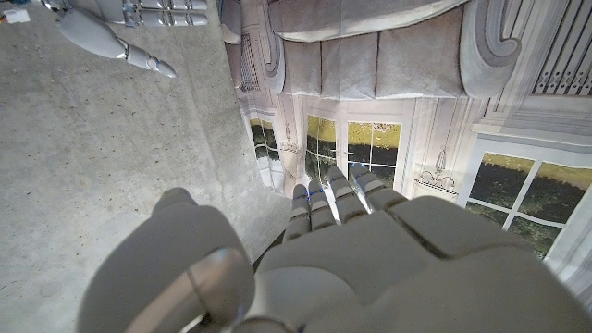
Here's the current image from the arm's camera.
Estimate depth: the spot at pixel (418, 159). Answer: That's 58.4cm.
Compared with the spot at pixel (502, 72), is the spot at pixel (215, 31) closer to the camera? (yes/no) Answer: no
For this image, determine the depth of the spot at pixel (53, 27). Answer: Its depth is about 47.9cm.
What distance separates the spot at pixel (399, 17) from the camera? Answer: Around 45.6cm.
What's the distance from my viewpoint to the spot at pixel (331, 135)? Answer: 68.7cm or so.
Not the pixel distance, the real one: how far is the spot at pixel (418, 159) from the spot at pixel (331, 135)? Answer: The distance is about 26.2cm.
